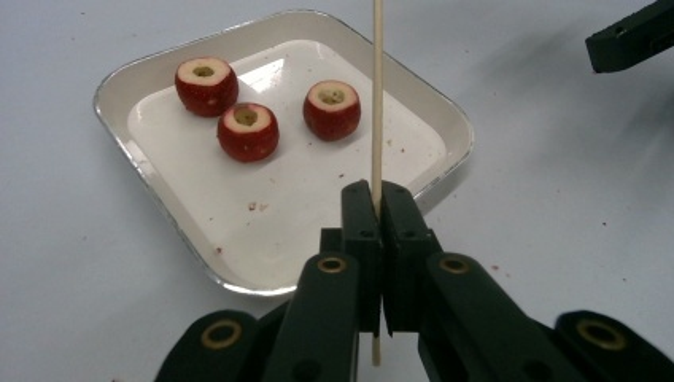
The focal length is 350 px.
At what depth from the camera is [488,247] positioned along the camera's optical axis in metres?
0.162

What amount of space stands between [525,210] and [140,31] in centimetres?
25.6

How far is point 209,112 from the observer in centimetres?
17.7

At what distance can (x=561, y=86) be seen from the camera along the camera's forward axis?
9.57 inches

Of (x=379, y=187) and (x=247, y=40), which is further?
(x=247, y=40)

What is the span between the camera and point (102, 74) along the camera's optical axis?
0.646 feet

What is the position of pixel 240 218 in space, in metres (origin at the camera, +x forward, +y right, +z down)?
(0.153, -0.043, 0.012)

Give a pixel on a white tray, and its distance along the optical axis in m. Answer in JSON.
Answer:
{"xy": [159, 191], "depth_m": 0.148}

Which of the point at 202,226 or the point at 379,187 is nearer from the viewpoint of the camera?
the point at 379,187

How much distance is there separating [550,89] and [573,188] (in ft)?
0.286

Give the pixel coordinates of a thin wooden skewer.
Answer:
(377,96)

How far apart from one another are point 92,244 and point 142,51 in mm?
131

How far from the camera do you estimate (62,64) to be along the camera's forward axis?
0.197 m

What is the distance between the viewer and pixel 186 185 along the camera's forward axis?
15.9 cm

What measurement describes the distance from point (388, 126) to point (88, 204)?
0.498ft

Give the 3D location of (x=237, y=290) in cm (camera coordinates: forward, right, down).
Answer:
(12.0, -3.5, 3.4)

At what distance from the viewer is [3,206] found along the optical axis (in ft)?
0.480

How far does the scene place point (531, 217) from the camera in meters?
0.175

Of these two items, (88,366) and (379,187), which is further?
(88,366)
